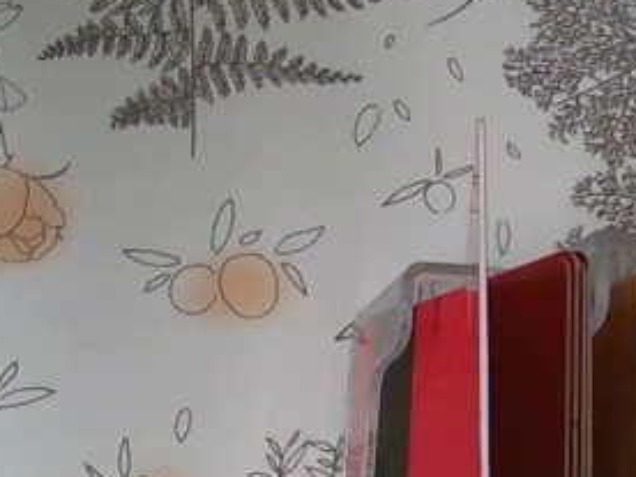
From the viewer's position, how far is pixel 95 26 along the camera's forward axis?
19.1 cm

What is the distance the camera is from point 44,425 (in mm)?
164

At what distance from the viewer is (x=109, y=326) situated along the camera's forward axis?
171 millimetres

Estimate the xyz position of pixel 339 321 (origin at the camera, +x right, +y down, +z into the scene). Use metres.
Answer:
(0.005, 0.016, 0.172)

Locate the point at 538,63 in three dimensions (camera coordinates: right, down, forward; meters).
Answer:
(0.048, -0.038, 0.194)

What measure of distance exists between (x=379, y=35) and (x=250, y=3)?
27 millimetres

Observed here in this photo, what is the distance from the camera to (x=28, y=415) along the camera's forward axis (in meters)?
0.165

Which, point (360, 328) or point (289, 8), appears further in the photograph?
point (289, 8)

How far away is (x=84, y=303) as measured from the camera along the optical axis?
0.172 m

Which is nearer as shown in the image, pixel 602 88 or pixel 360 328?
pixel 360 328

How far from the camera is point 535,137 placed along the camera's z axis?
188 millimetres

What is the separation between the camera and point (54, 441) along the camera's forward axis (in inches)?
6.42

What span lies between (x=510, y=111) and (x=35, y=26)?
0.096 metres

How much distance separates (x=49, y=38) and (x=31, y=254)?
0.146ft

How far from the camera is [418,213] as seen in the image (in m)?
0.181

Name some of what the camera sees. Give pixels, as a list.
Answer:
- thin card (482,390)
